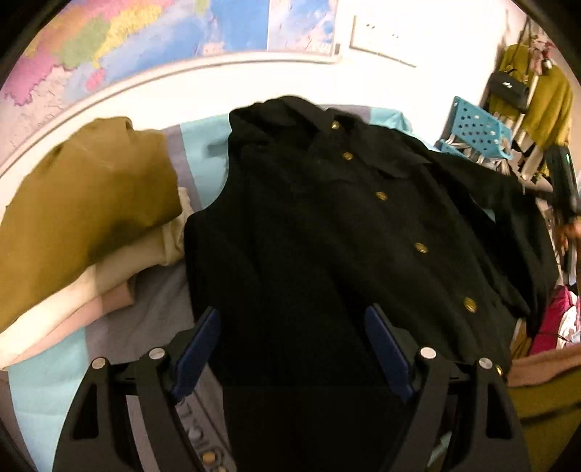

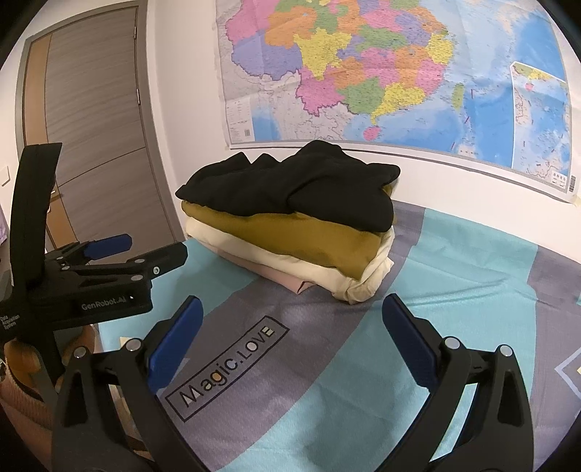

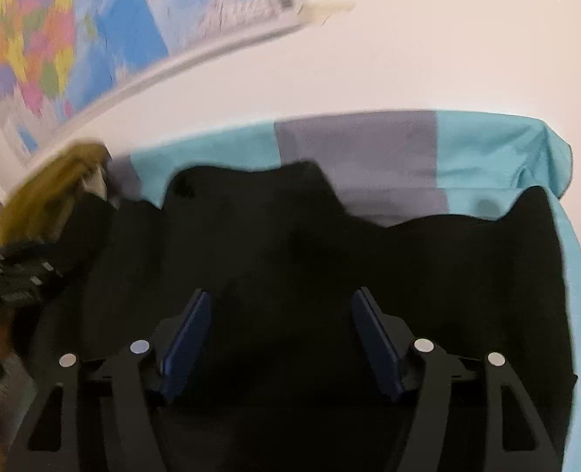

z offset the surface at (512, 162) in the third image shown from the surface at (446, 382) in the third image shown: 15.0 centimetres
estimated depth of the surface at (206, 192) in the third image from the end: 27.0 centimetres
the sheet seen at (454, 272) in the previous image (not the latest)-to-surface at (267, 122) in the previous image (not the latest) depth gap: 25.4 centimetres
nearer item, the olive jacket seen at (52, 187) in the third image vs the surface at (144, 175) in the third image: the olive jacket seen at (52, 187) in the third image
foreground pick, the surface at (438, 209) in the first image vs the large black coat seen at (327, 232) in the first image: the large black coat seen at (327, 232) in the first image
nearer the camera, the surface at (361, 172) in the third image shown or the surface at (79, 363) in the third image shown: the surface at (79, 363) in the third image shown
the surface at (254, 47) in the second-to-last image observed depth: 42.1 centimetres
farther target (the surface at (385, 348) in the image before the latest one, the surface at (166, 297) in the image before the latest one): the surface at (166, 297) in the image before the latest one
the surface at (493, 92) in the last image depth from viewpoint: 19.8 centimetres
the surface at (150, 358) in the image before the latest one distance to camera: 5.8 centimetres
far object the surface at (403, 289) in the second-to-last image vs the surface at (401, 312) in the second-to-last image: the surface at (403, 289) in the second-to-last image
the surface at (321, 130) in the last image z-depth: 28.9 centimetres
